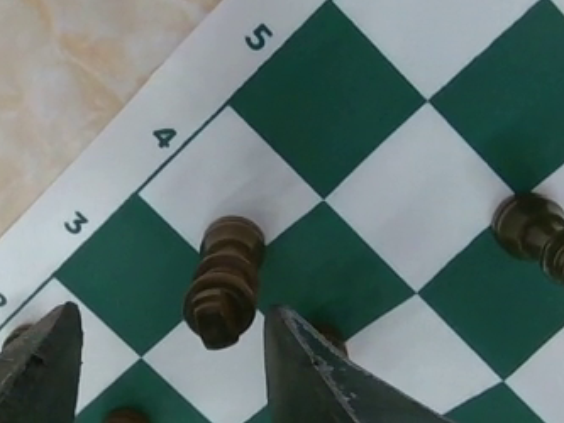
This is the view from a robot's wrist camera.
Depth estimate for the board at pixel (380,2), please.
174 millimeters
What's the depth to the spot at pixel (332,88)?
179 millimeters
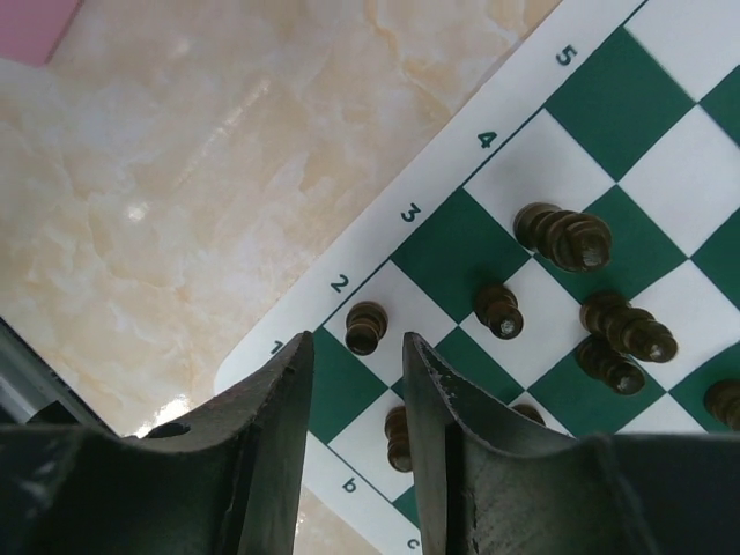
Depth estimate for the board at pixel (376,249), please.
170 millimeters
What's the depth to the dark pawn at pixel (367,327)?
151 millimeters
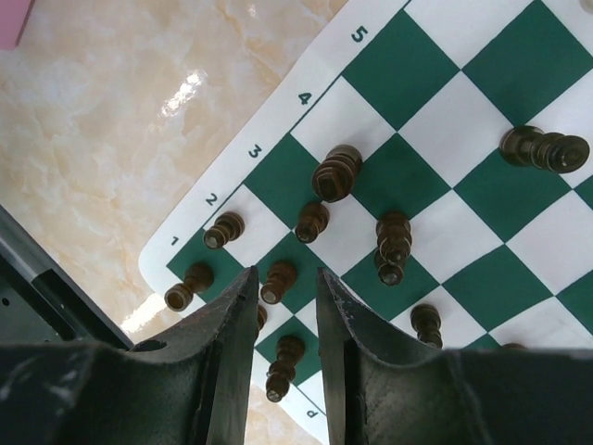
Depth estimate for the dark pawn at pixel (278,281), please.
188 millimeters
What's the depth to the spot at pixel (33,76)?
204 millimeters
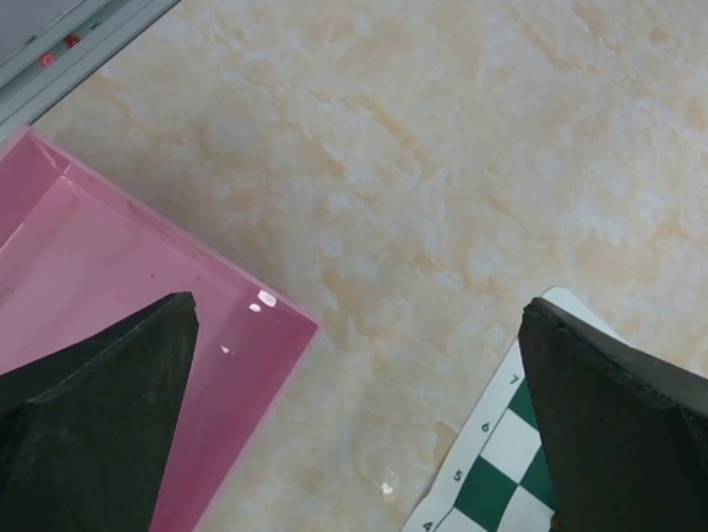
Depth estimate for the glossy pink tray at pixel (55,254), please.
309 millimeters
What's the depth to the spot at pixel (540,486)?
390 millimeters
